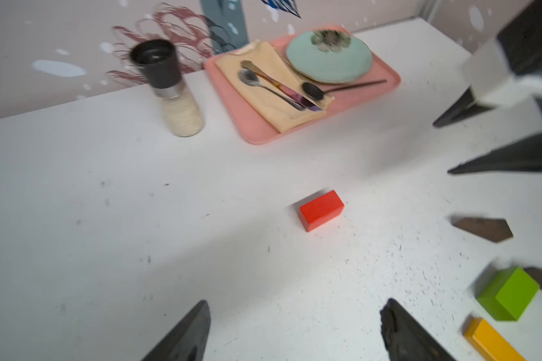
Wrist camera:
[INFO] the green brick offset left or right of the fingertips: right by 10 inches
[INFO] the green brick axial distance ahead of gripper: 4 inches
